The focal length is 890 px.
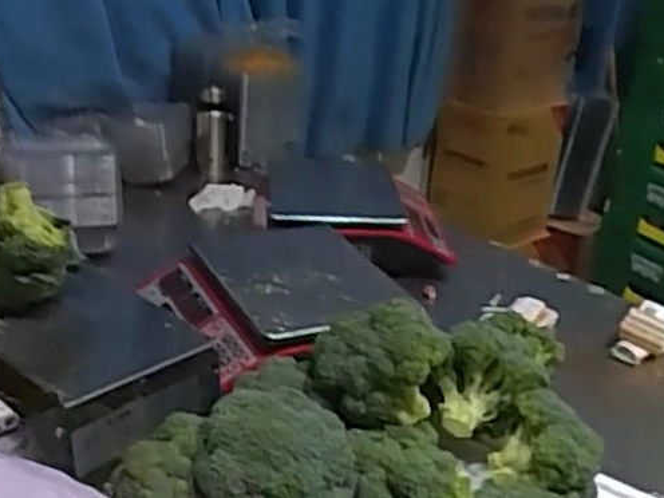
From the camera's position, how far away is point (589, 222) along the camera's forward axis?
2.614 meters

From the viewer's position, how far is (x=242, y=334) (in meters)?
1.036

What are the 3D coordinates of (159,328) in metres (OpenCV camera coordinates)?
(-0.173, 0.080, 0.897)

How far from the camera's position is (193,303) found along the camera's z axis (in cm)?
116.3

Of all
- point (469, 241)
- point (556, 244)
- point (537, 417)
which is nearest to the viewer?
point (537, 417)

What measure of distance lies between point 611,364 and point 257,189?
2.339 ft

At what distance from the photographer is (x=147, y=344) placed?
0.891 m

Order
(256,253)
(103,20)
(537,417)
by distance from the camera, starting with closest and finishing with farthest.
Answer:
1. (537,417)
2. (256,253)
3. (103,20)

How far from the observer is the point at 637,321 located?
3.996 feet

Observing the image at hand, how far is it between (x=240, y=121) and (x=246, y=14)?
0.224 m

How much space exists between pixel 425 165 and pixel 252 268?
1.485 m

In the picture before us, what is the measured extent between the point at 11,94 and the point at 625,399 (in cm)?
121.7

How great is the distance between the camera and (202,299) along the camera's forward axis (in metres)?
1.147

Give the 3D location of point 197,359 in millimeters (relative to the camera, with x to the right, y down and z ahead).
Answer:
(-131, 108, 872)

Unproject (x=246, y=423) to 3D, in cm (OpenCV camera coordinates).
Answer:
(-6.8, 14.0, 71.5)

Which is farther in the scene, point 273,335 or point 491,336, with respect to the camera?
point 273,335

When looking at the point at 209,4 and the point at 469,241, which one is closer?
the point at 469,241

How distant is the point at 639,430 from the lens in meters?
1.094

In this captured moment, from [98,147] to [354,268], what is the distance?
43.9 centimetres

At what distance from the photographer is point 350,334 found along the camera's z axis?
2.708 ft

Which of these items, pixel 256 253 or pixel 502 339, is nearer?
pixel 502 339

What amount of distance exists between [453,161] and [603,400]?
1.362 metres

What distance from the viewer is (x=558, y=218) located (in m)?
2.668
